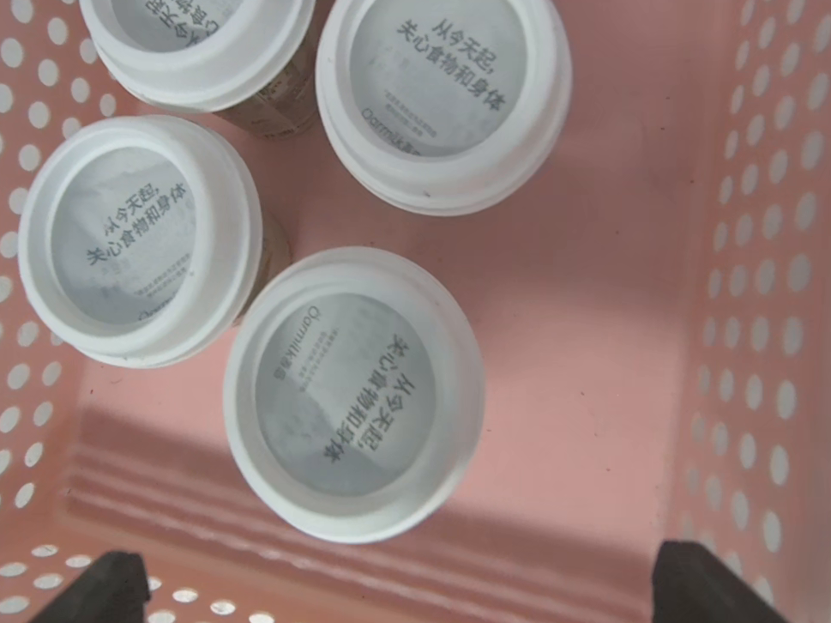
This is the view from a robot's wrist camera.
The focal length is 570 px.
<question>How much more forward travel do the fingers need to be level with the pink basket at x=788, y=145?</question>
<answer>0.101 m</answer>
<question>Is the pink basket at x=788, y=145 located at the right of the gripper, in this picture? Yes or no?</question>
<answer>Yes</answer>
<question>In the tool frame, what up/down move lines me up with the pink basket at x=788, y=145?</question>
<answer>Up: 0.036 m</answer>
